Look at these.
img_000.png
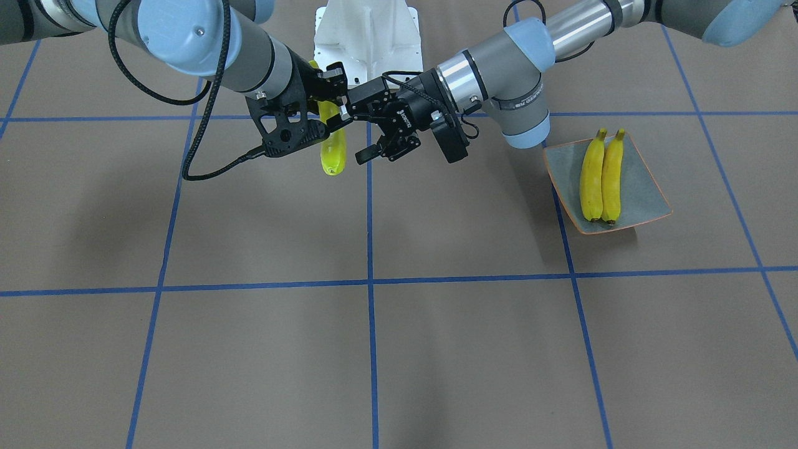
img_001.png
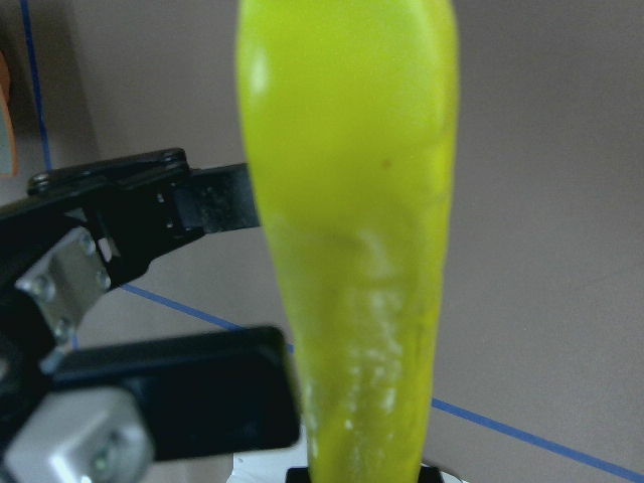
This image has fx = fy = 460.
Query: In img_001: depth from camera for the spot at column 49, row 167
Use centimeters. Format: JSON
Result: {"value_cm": 52.9}
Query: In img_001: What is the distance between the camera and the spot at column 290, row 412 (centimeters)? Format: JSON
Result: {"value_cm": 10.5}
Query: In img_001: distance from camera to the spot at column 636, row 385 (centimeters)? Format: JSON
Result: {"value_cm": 35.4}
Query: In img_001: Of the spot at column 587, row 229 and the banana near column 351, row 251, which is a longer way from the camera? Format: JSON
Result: {"value": "spot at column 587, row 229"}
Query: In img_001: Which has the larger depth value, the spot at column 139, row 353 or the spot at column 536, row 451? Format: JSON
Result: {"value": "spot at column 536, row 451"}
